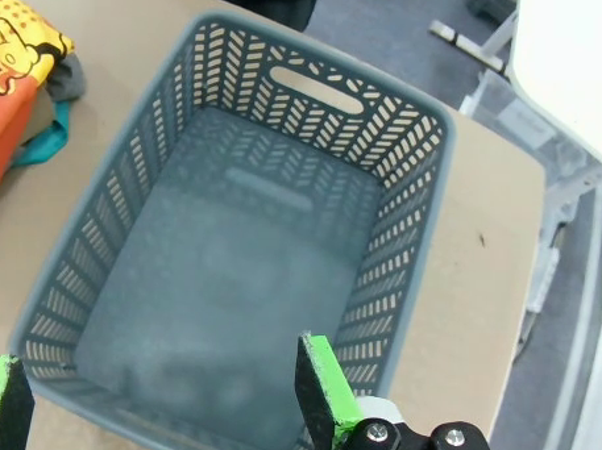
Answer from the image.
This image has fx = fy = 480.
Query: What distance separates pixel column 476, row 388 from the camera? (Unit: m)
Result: Approx. 0.415 meters.
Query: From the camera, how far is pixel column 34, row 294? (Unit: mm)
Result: Approx. 239 millimeters.
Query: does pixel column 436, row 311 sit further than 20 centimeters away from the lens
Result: Yep.
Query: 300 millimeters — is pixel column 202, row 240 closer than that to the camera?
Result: Nope.
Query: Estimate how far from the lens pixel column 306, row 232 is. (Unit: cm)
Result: Approx. 42.3 centimeters.
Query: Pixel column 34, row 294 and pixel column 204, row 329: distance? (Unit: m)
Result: Approx. 0.161 meters.
